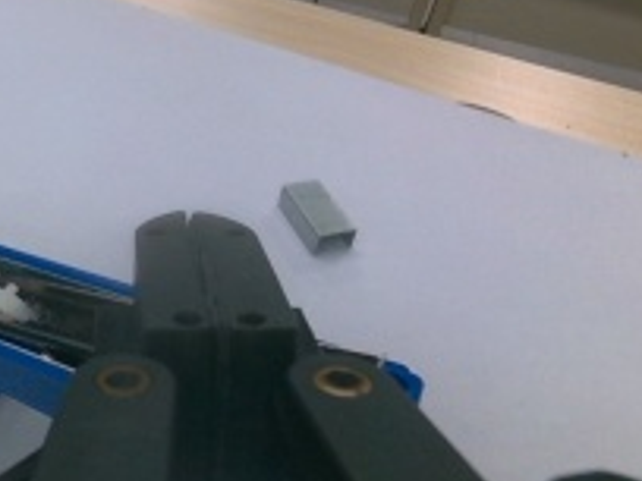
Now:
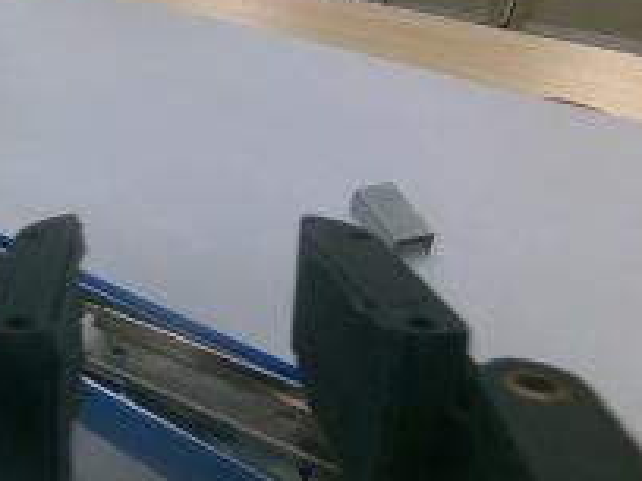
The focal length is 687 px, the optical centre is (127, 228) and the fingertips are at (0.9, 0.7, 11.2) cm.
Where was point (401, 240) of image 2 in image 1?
[324, 236]
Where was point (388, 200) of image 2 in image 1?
[314, 196]
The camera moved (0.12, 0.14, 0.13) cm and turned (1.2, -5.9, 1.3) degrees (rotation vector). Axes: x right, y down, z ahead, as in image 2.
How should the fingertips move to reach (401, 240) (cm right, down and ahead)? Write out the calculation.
In image 1: (324, 236)
Lens distortion: small
Without the rotation = (324, 236) rotated by (-1.2, 5.9, -1.3) degrees = (404, 245)
Disparity in y = 245 - 240 = 5 px, too small to triangulate
Depth ~ 18.7 cm
Right of the camera = (x - centre x) * depth / focal length = (401 - 127) * 18.7 / 687 = 7.5 cm
Down from the camera = (y - centre y) * depth / focal length = (240 - 228) * 18.7 / 687 = 0.3 cm
From the fingertips = (right, down, depth) - fingertips = (7.5, 0.3, 18.7) - (0.9, 0.7, 11.2) = (6.6, -0.4, 7.5) cm
Between the fingers? no
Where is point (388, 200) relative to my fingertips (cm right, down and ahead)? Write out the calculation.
In image 1: (314, 196)
Lens distortion: small
Without the rotation = (314, 196) rotated by (-1.2, 5.9, -1.3) degrees = (392, 204)
Disparity in x = 392 - 388 = 4 px, too small to triangulate
Depth ~ 19.8 cm
Right of the camera = (x - centre x) * depth / focal length = (388 - 127) * 19.8 / 687 = 7.5 cm
Down from the camera = (y - centre y) * depth / focal length = (200 - 228) * 19.8 / 687 = -0.8 cm
From the fingertips = (right, down, depth) - fingertips = (7.5, -0.8, 19.8) - (0.9, 0.7, 11.2) = (6.6, -1.5, 8.6) cm
Between the fingers? no
